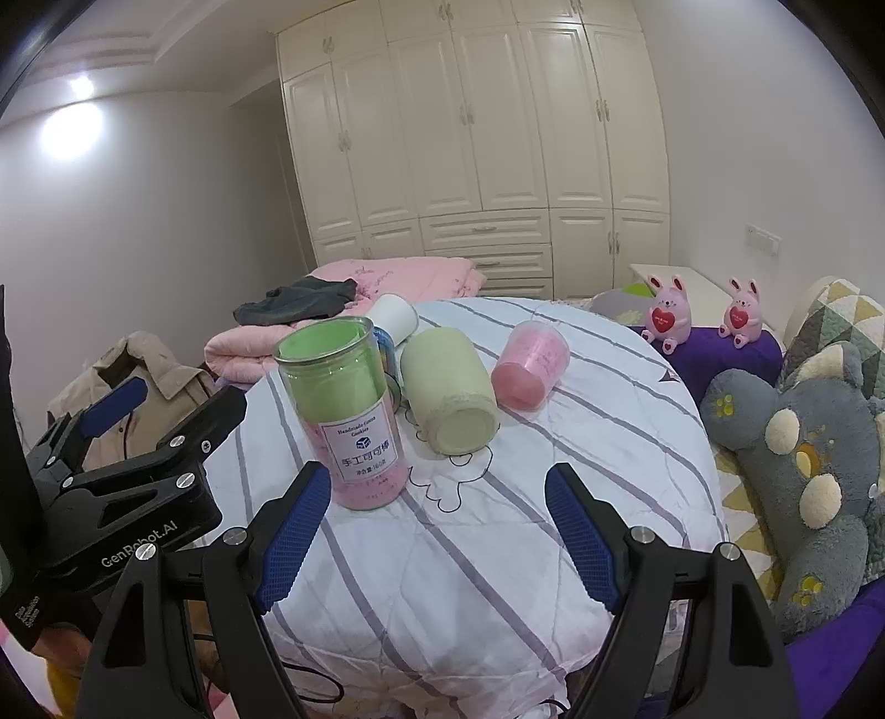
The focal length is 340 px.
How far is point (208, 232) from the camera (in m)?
2.19
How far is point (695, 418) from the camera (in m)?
0.26
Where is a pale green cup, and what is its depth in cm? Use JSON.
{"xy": [451, 390], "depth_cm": 25.4}
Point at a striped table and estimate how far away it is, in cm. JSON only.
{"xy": [498, 553], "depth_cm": 19.2}
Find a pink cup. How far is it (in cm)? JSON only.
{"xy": [531, 365], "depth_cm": 28.8}
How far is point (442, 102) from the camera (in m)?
1.48
